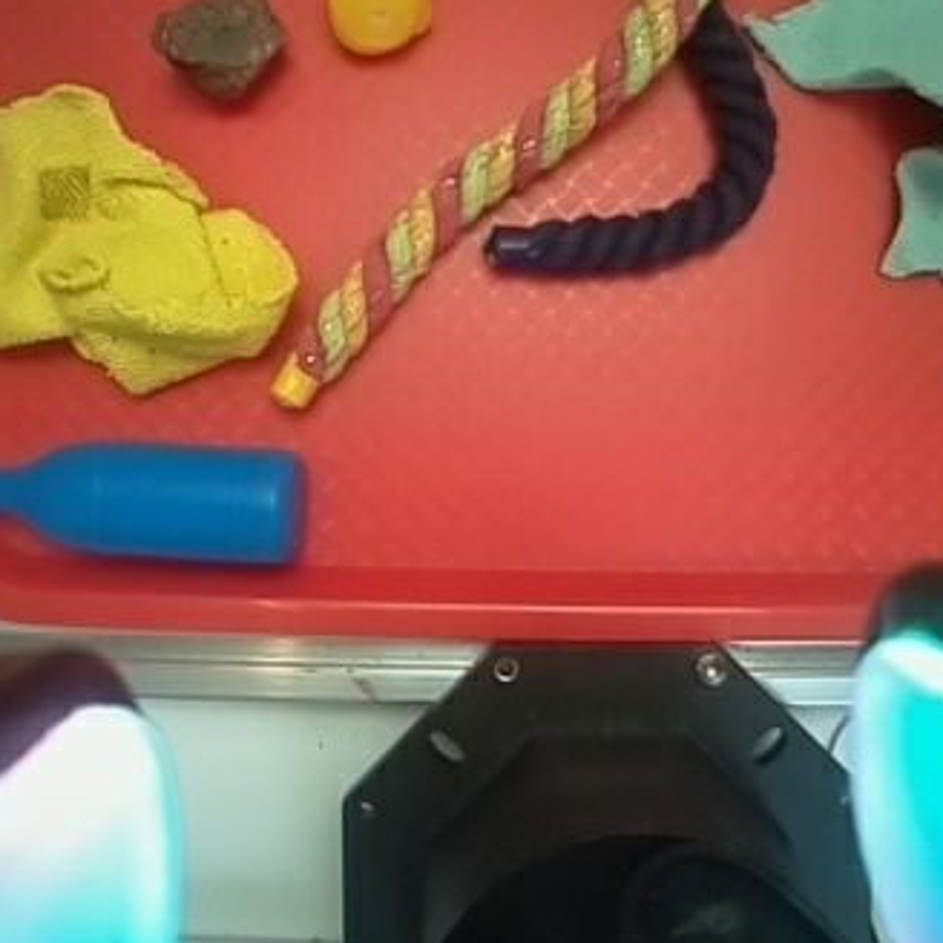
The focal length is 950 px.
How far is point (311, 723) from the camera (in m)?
0.277
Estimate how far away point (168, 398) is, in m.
0.282
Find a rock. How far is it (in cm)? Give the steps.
Pixel: (222, 35)
Edge pixels: (189, 1), (263, 74)
Apparent size = sqrt((263 - 189)^2 + (74 - 1)^2) = 104 px
Real size ≈ 3.0 cm
Depth = focal length * real size / apparent size = 950 * 3.0 / 104 = 27.4 cm
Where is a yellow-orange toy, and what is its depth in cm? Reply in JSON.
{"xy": [375, 1], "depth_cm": 27.5}
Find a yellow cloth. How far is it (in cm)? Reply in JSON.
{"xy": [110, 248], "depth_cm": 25.8}
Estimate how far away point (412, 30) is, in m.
0.283
